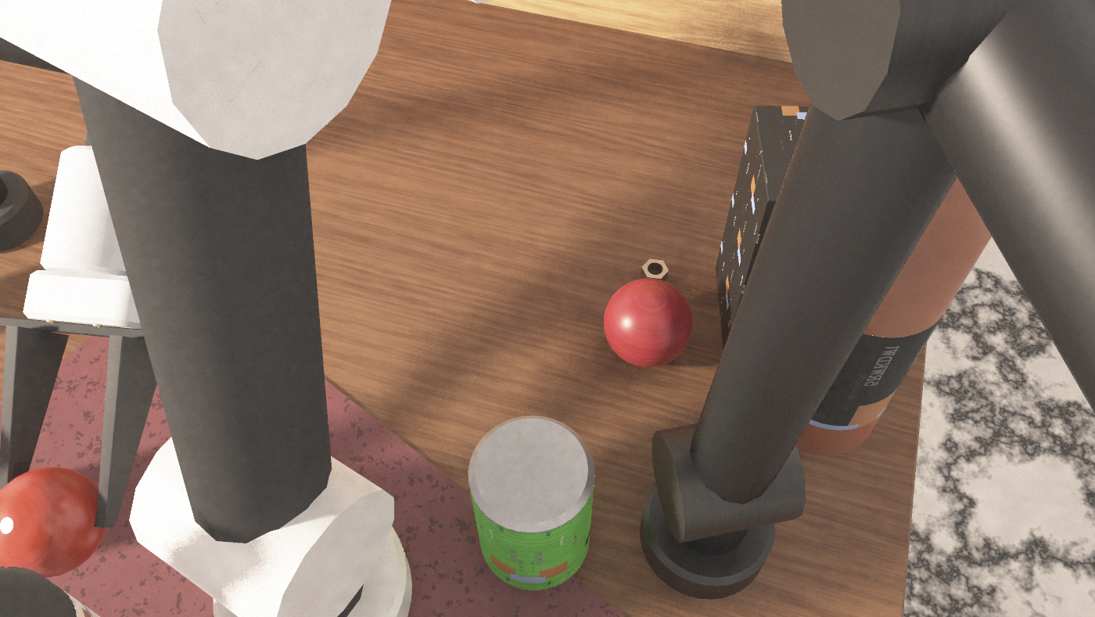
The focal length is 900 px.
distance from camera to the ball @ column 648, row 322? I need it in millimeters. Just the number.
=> 641
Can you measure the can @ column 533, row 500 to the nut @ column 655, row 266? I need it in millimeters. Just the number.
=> 289
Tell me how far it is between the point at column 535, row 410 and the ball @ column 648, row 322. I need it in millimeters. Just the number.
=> 108
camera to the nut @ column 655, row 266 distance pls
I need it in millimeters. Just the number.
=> 741
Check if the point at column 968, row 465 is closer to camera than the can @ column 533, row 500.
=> no
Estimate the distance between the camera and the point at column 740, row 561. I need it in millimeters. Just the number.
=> 566
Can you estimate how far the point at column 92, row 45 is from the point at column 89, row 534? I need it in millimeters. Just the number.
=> 369
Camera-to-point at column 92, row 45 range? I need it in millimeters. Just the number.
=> 237
